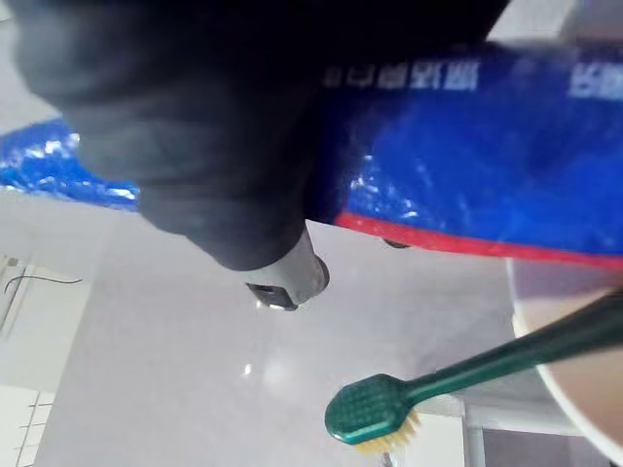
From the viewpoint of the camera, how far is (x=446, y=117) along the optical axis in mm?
67

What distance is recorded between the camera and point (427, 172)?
0.241ft

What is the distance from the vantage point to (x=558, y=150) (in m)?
0.062

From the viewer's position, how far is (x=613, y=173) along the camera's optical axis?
0.198 feet

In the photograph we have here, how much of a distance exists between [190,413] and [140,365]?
0.971ft

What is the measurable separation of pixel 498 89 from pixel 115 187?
5.30 inches

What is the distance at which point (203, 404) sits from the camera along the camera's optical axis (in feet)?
3.716

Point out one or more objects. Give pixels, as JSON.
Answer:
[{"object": "green toothbrush", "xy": [466, 375]}]

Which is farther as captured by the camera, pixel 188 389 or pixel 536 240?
pixel 188 389

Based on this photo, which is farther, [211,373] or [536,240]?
[211,373]

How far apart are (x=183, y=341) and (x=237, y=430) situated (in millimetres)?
396

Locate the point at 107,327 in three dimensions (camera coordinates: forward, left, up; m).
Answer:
(1.279, 0.850, -0.364)

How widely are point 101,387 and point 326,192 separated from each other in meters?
1.565

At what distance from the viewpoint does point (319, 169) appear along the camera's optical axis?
0.084 meters

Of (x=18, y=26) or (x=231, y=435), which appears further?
(x=231, y=435)

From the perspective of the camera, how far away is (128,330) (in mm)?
1262

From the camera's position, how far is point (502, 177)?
2.68 inches

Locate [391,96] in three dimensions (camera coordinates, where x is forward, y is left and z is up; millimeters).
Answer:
(69, -21, 35)
